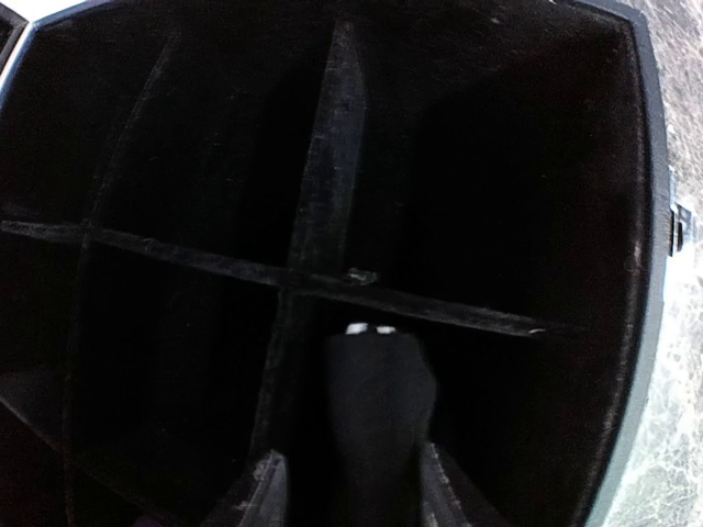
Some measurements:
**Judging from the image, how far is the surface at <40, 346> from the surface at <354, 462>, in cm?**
14.9 cm

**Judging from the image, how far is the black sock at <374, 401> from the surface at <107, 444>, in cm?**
11.4 cm

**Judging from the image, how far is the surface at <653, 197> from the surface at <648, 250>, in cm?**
1.2 cm

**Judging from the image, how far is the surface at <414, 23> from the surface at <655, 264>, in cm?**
9.2 cm

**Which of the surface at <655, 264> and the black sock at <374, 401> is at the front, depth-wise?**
The surface at <655, 264>

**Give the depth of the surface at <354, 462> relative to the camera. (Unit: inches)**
3.2 in

